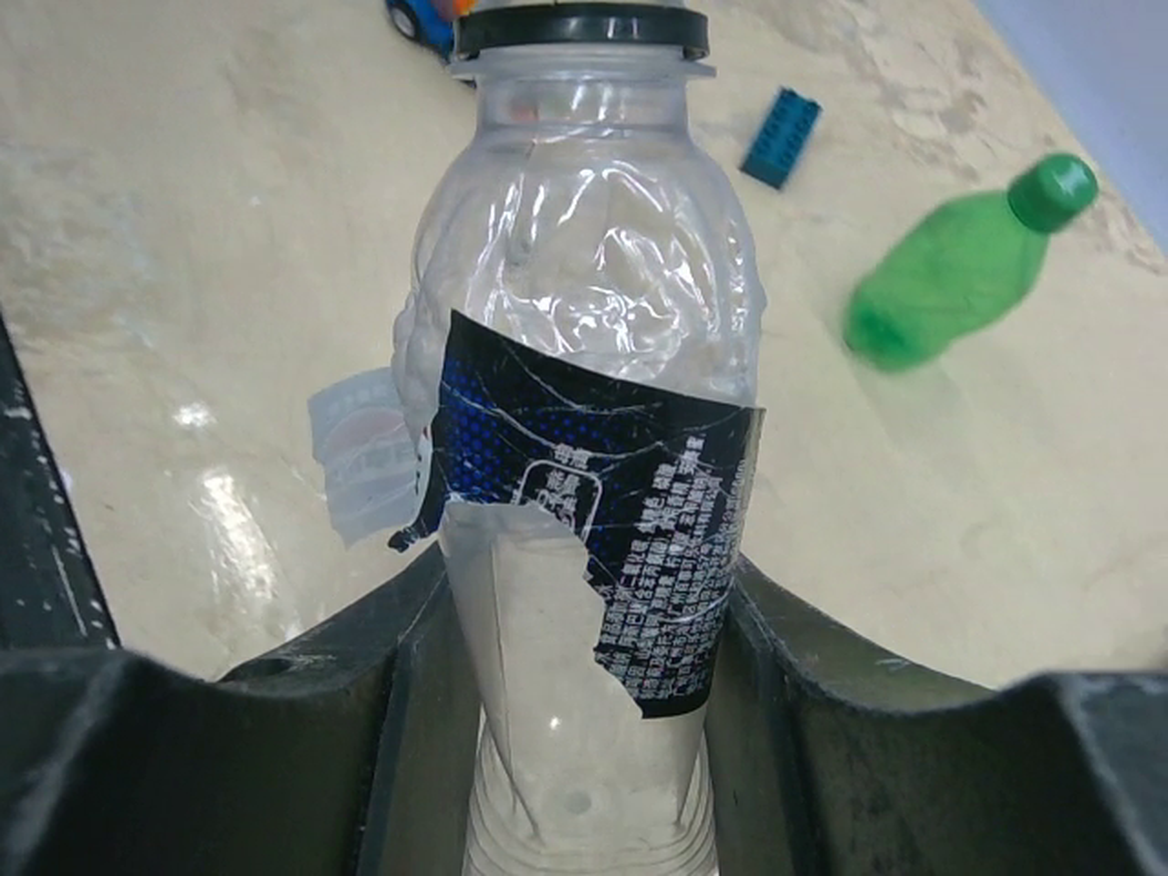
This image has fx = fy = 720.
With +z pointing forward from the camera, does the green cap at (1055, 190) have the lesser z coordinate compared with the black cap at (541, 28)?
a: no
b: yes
a
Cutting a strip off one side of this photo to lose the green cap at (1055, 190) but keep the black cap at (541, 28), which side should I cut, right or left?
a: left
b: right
b
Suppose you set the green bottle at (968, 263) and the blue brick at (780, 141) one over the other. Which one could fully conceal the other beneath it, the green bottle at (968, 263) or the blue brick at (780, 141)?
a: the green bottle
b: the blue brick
a
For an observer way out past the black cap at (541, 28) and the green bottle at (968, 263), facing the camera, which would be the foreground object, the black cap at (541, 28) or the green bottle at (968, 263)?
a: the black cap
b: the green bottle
b
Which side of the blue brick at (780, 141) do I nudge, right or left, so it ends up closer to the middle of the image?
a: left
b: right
b
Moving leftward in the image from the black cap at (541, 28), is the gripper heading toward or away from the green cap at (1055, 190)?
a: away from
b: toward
a
